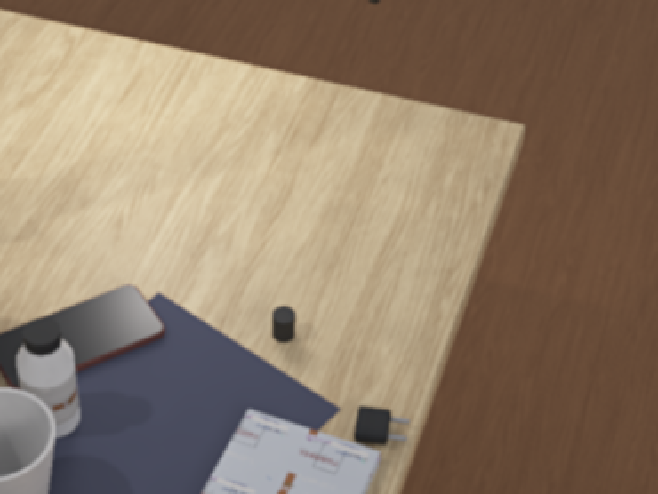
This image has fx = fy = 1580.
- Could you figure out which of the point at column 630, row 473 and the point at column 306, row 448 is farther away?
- the point at column 630, row 473
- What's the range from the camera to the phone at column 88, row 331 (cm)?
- 138 cm
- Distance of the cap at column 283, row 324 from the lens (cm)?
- 137 cm
